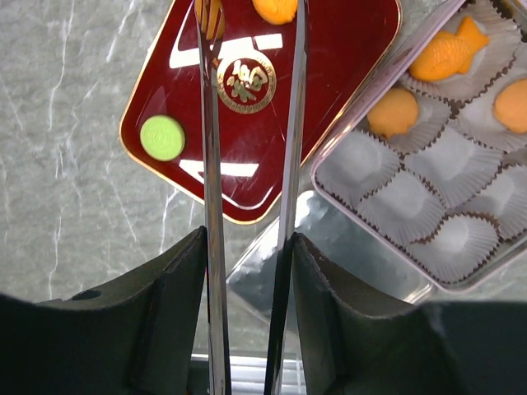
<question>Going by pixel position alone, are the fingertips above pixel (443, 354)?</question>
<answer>yes</answer>
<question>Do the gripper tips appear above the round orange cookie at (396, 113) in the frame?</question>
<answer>no</answer>
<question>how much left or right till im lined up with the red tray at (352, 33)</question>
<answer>right 7.8 centimetres</answer>
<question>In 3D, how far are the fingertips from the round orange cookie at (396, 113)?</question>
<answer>18.6 centimetres</answer>
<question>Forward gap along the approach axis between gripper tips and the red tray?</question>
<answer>19.5 centimetres</answer>
